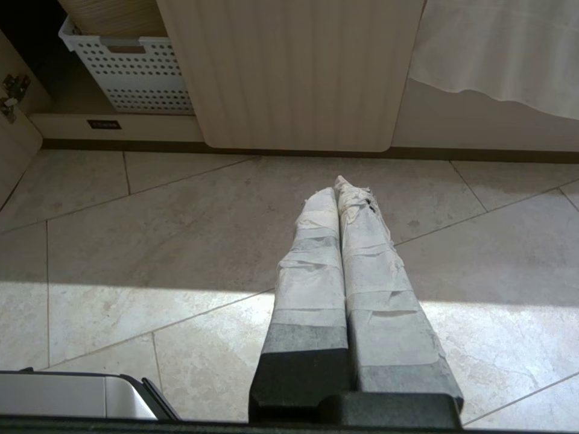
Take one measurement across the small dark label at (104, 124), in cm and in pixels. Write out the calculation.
Actual span ≈ 7.1 cm
Edges: (88, 124), (119, 125)
Apparent span = √((119 − 88)² + (125 − 124)²) = 31 px
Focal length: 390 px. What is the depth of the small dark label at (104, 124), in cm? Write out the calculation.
Depth = focal length × actual span / apparent span = 390 × 7.1 / 31 = 89.3 cm
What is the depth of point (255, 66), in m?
0.699
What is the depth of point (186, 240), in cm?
83.0
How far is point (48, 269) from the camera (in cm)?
80.4
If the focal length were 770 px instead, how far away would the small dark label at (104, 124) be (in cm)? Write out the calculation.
Depth = focal length × actual span / apparent span = 770 × 7.1 / 31 = 176.4 cm
